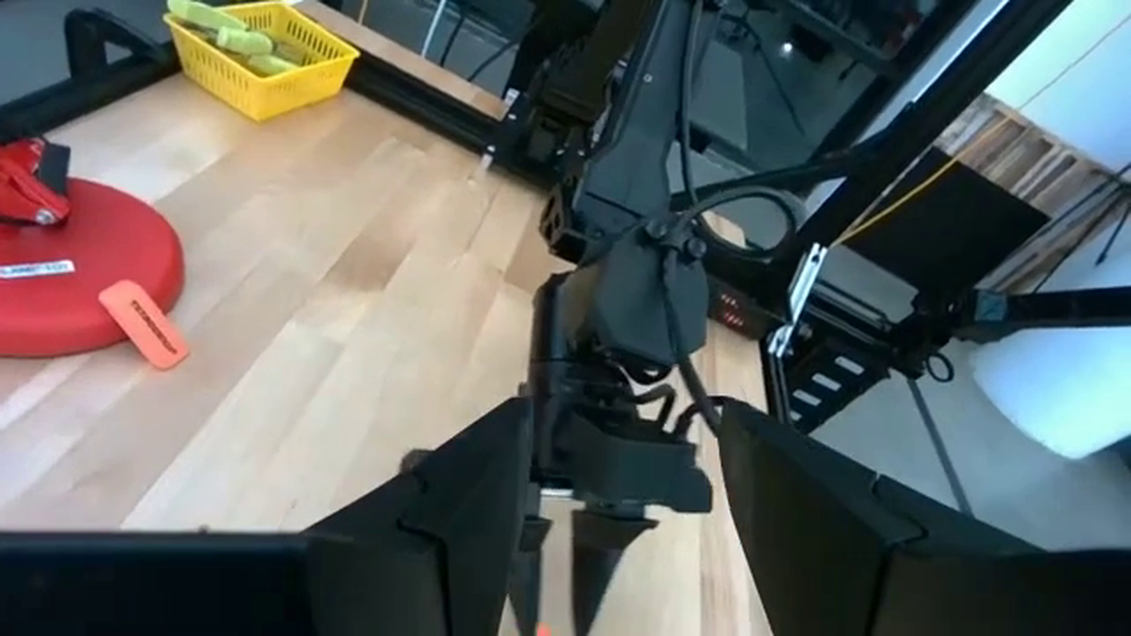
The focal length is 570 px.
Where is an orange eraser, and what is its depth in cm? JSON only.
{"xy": [144, 320], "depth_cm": 36.4}
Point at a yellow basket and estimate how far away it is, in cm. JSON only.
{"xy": [260, 96], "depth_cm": 55.7}
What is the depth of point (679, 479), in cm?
29.6
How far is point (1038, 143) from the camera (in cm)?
302.5
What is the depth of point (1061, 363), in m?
2.81
